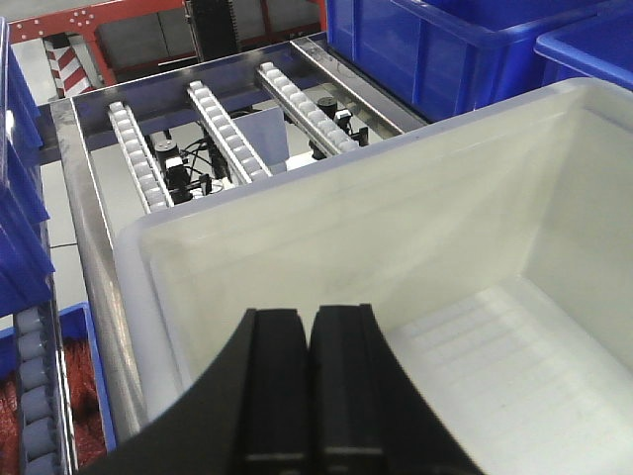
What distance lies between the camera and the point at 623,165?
0.377 metres

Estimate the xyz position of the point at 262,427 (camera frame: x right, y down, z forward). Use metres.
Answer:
(-0.006, 0.034, 0.080)

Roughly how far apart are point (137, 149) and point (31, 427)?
45.7 cm

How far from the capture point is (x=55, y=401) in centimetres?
47.9

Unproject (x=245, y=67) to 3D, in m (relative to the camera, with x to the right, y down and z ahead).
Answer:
(-0.119, -0.319, 1.057)

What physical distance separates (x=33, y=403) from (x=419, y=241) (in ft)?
1.296

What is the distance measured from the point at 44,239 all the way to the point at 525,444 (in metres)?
0.565

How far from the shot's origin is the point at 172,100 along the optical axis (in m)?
0.991

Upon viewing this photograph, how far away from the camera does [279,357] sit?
9.9cm

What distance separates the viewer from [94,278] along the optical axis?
0.554m

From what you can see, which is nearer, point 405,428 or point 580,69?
point 405,428

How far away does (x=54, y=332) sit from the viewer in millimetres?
548

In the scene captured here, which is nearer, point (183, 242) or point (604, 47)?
point (183, 242)

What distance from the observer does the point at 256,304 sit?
0.362 m

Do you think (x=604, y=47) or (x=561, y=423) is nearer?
(x=561, y=423)

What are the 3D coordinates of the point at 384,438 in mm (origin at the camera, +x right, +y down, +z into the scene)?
(12, 33, 72)

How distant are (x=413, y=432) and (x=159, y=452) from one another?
0.037 m

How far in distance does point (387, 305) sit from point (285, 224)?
0.526 feet

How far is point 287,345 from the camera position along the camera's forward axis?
103 mm

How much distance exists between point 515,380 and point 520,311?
0.075m

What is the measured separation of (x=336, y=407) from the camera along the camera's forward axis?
7.9 centimetres

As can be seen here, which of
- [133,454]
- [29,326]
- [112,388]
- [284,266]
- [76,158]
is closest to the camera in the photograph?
[133,454]

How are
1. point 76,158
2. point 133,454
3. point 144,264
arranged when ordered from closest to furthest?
point 133,454, point 144,264, point 76,158
